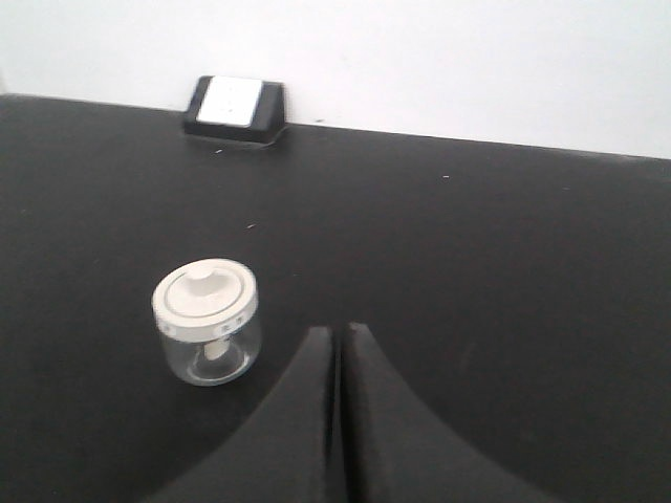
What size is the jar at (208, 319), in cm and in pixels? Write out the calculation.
Actual size ≈ 10.4 cm
Edge pixels: (199, 261), (219, 385)
Size in the image = √((219 - 199)² + (385 - 261)²) = 126 px
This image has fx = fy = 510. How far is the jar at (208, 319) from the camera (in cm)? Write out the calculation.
Depth = focal length × actual size / size in the image = 510 × 10.4 / 126 = 42.1 cm
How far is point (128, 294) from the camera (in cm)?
53.0
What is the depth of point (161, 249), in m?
0.59
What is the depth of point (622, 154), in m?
0.77
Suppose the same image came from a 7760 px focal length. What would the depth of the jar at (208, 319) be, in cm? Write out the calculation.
Depth = focal length × actual size / size in the image = 7760 × 10.4 / 126 = 640.5 cm
